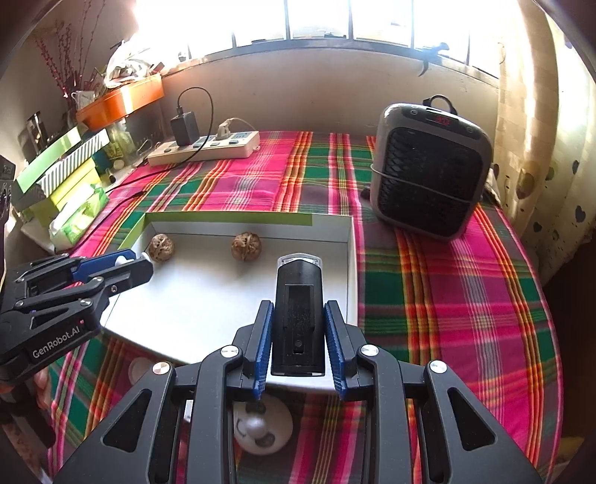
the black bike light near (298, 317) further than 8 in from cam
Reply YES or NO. NO
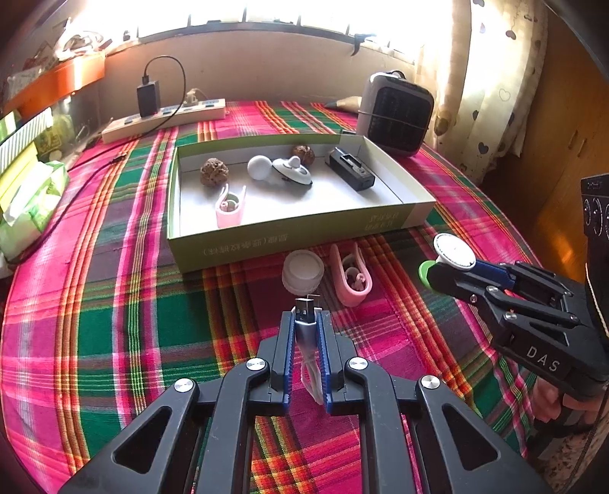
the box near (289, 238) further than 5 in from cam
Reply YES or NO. YES
